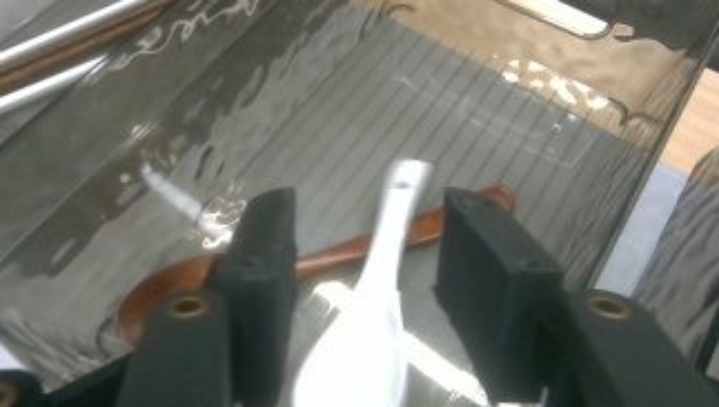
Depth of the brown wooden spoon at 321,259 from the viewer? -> Roughly 21.4 centimeters.
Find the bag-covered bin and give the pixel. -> No bag-covered bin visible.
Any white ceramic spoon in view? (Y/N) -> Y.
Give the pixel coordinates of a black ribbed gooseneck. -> Not found.
